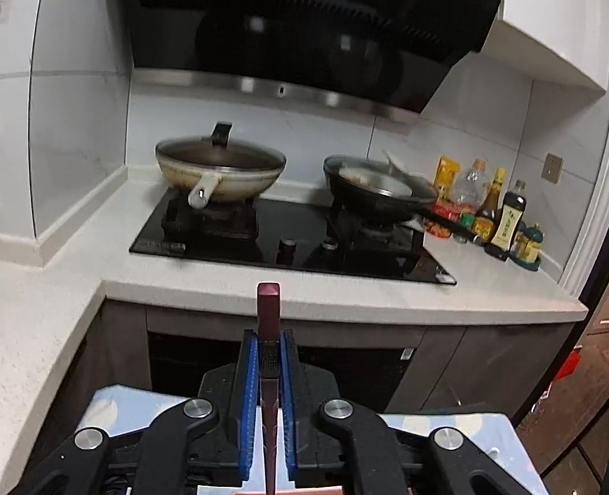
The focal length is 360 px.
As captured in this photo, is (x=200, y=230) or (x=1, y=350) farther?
(x=200, y=230)

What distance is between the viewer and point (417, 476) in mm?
64

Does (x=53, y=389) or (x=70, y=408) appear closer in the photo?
(x=53, y=389)

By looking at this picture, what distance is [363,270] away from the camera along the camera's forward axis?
31.19 inches

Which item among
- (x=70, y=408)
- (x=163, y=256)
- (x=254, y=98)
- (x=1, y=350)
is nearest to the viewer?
(x=1, y=350)

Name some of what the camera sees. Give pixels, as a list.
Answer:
- dark red chopstick (268, 310)
- black hob (296, 241)

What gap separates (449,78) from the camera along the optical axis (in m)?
1.074

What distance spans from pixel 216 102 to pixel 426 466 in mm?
1100

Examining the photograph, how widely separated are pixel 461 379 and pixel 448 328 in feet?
0.749

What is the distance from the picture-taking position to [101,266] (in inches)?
23.30

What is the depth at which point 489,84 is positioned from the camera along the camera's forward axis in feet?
3.612

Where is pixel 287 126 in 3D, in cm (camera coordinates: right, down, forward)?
(-4.7, -37.7, 107.3)

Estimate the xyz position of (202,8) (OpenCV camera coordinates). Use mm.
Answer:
(-239, -600, 723)

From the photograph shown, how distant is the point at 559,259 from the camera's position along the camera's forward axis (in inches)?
39.16

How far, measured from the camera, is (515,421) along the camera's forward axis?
1.097 m

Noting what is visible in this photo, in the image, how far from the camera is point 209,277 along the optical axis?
0.649 metres

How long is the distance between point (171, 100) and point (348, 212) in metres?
0.631

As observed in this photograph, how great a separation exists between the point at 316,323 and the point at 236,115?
0.693 meters
